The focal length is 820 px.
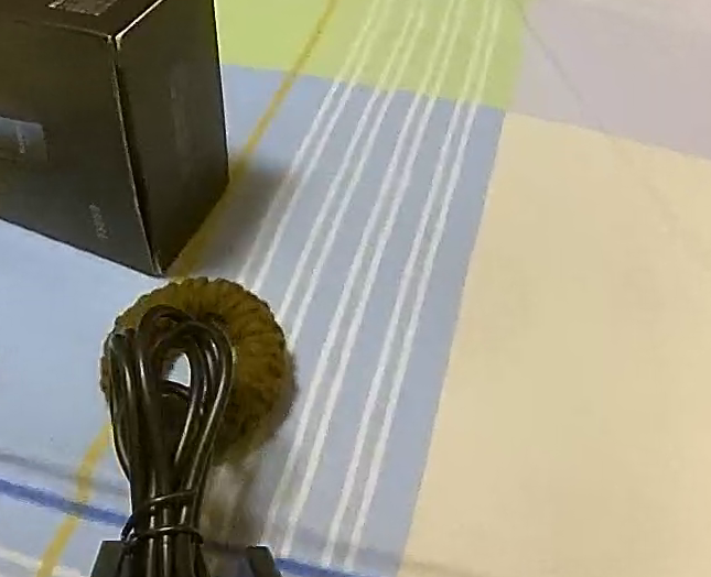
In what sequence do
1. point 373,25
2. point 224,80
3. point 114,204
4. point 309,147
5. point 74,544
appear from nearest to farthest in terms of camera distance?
1. point 74,544
2. point 114,204
3. point 309,147
4. point 224,80
5. point 373,25

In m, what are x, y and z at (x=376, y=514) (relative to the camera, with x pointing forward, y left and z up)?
(0.185, -0.006, -0.051)

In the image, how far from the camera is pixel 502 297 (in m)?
0.229

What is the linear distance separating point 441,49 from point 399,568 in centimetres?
20.4

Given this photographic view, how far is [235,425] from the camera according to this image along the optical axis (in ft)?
0.609

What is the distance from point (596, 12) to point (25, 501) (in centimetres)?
29.8

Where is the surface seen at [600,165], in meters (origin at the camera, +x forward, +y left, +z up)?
(0.270, -0.084, 0.042)

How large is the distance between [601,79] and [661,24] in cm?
6.6

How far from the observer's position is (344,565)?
0.176m

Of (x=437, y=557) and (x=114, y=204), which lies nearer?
(x=437, y=557)

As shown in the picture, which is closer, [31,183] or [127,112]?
[127,112]

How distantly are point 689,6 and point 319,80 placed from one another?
0.193 metres

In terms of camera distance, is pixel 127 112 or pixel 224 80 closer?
pixel 127 112

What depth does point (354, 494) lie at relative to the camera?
7.39 inches

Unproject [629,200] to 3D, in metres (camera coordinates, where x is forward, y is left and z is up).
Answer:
(0.260, -0.091, 0.030)

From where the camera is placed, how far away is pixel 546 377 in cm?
21.3

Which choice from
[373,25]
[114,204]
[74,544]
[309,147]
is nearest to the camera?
[74,544]

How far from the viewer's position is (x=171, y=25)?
186 millimetres

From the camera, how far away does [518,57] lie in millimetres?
308

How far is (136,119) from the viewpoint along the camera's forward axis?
0.186m

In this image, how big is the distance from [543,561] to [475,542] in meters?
0.017

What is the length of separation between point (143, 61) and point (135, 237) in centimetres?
5.3

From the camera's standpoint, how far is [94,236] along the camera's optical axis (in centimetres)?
22.2
